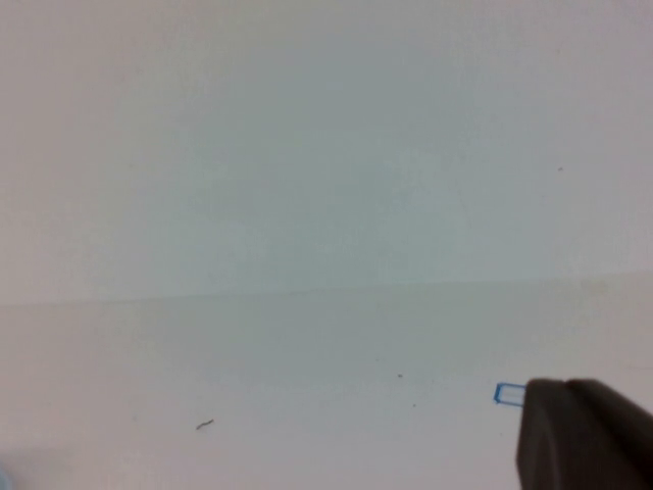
which one closer to camera, point column 518, row 27 or point column 610, row 439?
Answer:
Point column 610, row 439
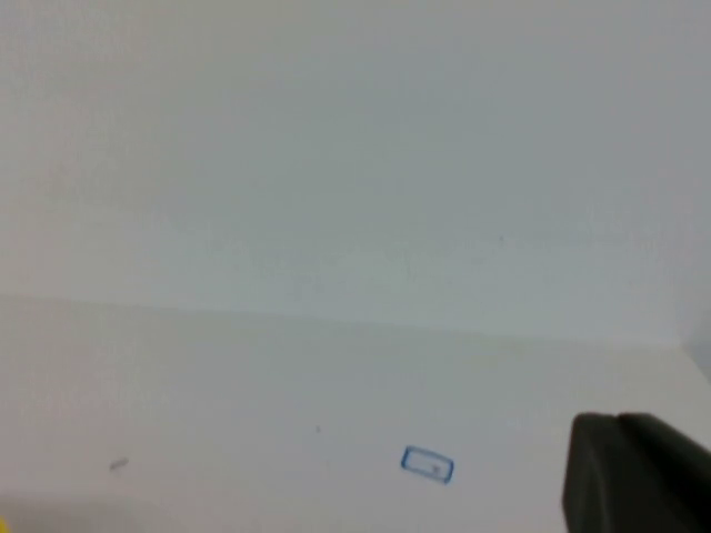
which one closer to camera, point column 691, row 156 or point column 540, row 503?
Answer:
Point column 540, row 503
